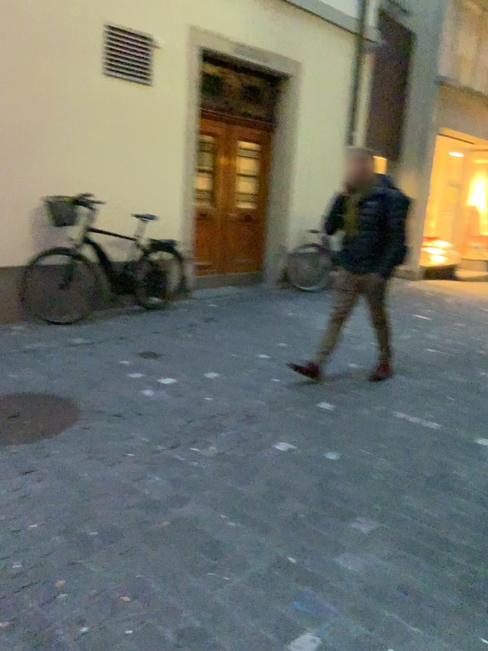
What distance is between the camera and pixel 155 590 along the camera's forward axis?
177 centimetres

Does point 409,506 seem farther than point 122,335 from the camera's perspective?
No

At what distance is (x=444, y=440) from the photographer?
301 centimetres

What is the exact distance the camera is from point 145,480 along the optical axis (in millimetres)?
2471

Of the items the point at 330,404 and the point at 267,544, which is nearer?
the point at 267,544

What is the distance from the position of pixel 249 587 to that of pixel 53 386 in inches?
88.0

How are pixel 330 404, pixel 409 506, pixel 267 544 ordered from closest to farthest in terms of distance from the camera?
pixel 267 544 < pixel 409 506 < pixel 330 404

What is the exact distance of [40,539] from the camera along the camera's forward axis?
2.04 m

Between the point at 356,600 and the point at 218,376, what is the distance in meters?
2.31

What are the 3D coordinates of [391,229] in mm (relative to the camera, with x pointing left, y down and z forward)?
(-1054, -635, 3842)

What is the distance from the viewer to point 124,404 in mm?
3355

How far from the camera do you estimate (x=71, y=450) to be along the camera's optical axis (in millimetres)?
2756

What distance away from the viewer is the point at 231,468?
103 inches

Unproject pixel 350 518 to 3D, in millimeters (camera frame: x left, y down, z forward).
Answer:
(-438, 814, 2199)

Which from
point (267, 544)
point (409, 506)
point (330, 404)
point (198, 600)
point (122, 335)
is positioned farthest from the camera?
point (122, 335)

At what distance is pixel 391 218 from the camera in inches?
150

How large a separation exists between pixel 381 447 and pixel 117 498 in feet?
4.58

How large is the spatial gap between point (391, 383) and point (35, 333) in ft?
9.84

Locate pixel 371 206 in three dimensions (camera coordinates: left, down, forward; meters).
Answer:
(-0.88, -0.77, 3.71)

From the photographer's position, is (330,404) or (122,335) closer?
(330,404)

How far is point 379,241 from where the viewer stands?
3812 millimetres

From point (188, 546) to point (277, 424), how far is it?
1236 millimetres

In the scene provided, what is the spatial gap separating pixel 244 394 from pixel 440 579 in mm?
1931
